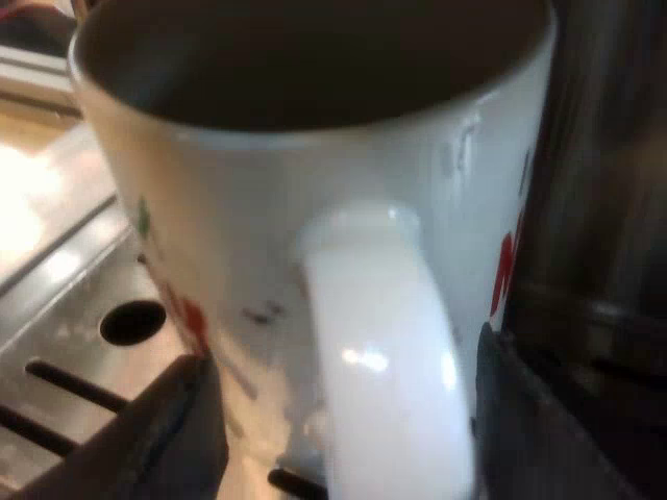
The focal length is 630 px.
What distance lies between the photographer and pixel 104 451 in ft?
0.29

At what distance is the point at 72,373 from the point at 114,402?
0.055ft

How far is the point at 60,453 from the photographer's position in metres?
0.15

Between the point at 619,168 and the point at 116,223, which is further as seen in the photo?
the point at 116,223

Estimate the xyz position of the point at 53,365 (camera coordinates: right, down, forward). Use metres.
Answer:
(-0.079, 0.028, 0.175)

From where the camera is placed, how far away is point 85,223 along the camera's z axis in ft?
0.75

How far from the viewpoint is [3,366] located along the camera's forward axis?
174 mm

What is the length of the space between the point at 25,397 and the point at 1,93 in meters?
0.27

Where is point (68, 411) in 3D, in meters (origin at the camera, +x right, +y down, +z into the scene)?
(-0.070, 0.039, 0.164)

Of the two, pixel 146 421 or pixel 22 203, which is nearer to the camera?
pixel 146 421

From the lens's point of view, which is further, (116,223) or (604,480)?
(116,223)

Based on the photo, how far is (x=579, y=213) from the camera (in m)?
0.17

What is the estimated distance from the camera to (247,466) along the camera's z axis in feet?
0.50

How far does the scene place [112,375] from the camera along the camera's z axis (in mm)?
173

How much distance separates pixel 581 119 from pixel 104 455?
0.13 meters

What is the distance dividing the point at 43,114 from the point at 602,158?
1.028 ft

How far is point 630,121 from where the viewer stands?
155 mm
